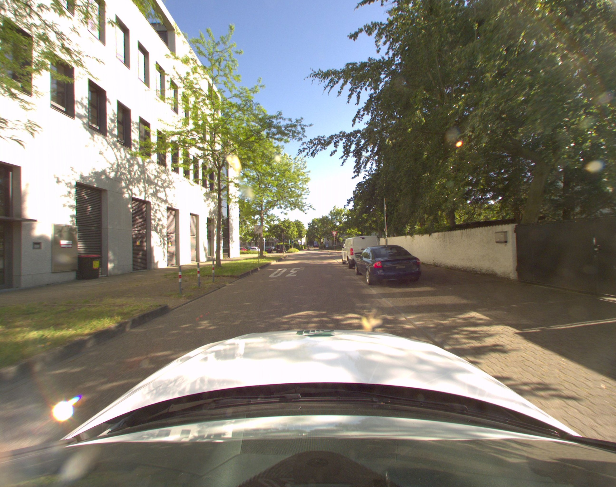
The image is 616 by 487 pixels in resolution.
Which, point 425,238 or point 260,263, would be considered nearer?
point 425,238

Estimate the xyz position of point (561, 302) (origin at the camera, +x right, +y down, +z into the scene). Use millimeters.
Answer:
(5420, 1296, 5009)

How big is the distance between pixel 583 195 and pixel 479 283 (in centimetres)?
512

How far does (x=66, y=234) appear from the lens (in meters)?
9.49

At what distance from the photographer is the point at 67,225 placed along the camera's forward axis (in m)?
9.60

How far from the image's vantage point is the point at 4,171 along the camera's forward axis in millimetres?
8168

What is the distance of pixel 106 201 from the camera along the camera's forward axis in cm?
1150

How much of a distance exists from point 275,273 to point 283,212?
55.8ft

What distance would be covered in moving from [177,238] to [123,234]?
16.7 ft

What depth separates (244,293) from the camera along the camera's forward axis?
7597 millimetres

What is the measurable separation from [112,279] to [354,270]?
11.6 meters

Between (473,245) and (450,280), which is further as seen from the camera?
(473,245)

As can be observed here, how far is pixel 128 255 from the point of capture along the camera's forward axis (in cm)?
1272

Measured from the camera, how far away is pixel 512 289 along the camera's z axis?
6.43 metres

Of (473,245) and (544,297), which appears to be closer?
(544,297)

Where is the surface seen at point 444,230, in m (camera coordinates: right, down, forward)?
(6.78, -0.57, 11.80)

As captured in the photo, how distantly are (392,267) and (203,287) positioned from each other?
690 centimetres

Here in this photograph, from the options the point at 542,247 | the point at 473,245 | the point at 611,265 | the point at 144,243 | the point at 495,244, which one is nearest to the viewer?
the point at 611,265

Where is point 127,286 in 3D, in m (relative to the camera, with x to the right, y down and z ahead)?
(-6.69, 1.59, 8.33)

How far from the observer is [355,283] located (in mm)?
9042

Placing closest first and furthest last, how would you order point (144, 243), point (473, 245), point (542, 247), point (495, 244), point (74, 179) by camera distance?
point (542, 247) → point (495, 244) → point (473, 245) → point (74, 179) → point (144, 243)

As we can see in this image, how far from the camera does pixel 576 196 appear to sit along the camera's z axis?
26.8 feet

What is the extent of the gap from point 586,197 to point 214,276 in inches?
591
